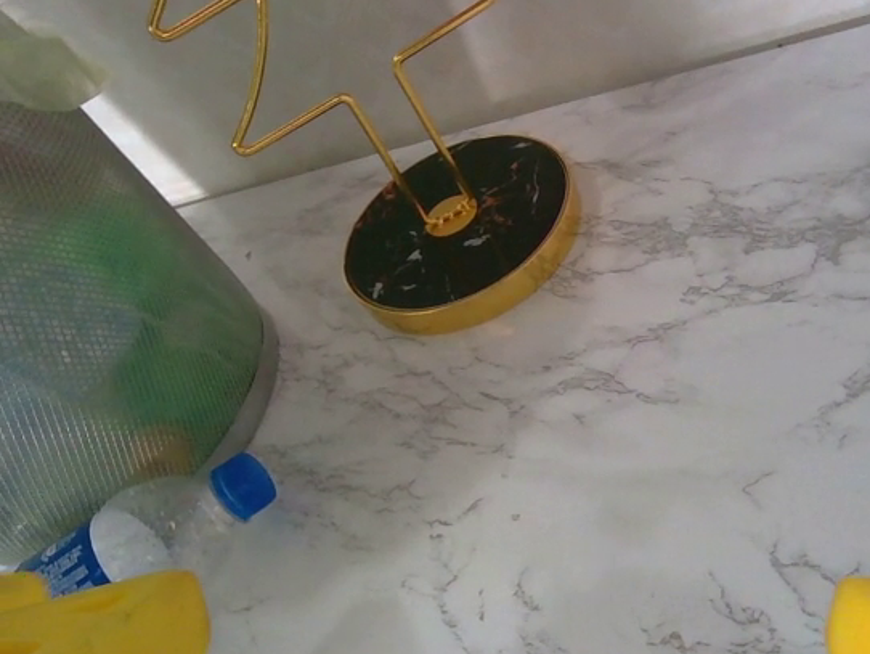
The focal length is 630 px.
From this vantage point, how far off is the bottle in cm?
=> Around 30.2 cm.
Which way to the bottle from the tool tip, left or right?
=> Left.
